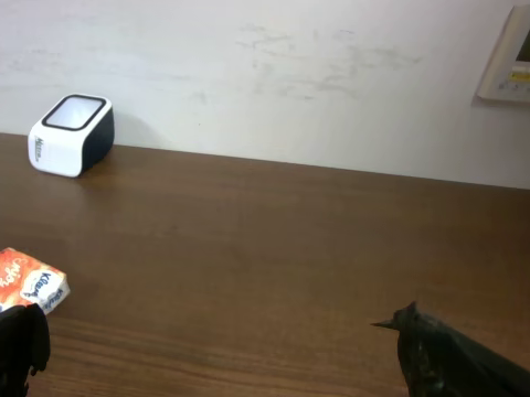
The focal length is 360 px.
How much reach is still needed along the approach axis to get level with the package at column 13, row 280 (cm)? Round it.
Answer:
17 cm
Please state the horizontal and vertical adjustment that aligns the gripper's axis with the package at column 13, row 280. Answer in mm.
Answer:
Left by 168 mm, down by 116 mm
